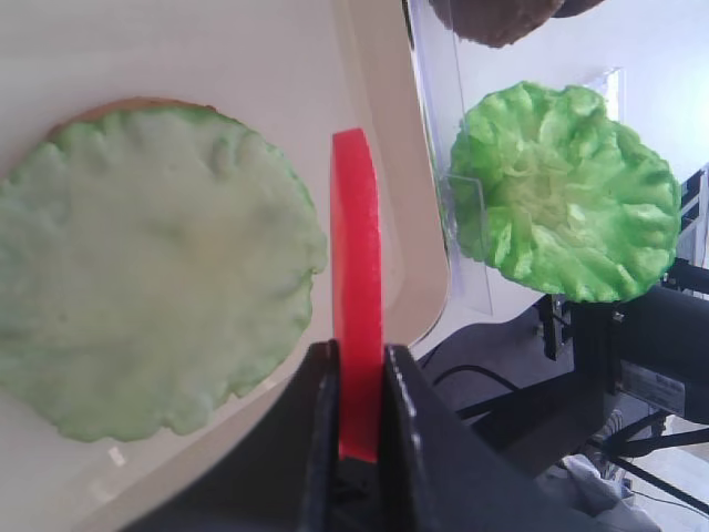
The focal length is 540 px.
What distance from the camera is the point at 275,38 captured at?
210 millimetres

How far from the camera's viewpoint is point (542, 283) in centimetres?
30.5

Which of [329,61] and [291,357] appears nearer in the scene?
[329,61]

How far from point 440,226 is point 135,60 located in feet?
0.48

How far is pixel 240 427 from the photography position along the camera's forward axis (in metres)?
0.24

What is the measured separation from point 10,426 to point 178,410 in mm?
54

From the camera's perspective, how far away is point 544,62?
1.062ft

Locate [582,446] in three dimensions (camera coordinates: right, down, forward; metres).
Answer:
(0.196, 0.177, 0.474)

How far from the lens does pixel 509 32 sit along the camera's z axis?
0.21 m

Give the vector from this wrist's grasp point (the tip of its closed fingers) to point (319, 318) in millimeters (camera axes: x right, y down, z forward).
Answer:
(-18, 8, 135)

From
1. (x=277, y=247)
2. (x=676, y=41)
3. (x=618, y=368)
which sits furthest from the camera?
(x=618, y=368)

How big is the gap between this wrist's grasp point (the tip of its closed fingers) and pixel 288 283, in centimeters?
9.6

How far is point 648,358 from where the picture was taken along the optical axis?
1.402ft

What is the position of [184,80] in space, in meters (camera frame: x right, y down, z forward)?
(-0.061, -0.057, 0.193)

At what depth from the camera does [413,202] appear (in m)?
0.26

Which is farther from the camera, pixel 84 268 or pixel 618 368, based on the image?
pixel 618 368

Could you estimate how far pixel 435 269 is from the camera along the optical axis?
27.3 centimetres

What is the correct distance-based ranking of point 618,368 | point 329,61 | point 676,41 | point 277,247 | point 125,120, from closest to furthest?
point 125,120 → point 277,247 → point 329,61 → point 676,41 → point 618,368

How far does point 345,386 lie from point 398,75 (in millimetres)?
164

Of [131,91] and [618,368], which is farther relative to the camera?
[618,368]

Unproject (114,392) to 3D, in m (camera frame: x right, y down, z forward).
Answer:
(-0.081, 0.050, 0.183)

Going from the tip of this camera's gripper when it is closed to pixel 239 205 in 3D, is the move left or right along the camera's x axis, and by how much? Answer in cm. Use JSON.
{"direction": "left", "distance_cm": 4.2}

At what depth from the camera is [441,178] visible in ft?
0.91

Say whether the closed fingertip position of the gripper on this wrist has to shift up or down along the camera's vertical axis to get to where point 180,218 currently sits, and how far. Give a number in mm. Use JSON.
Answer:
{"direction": "up", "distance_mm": 36}

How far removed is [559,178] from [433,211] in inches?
2.49

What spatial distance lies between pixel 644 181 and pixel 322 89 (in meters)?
0.14

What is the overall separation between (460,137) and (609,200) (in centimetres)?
7.6
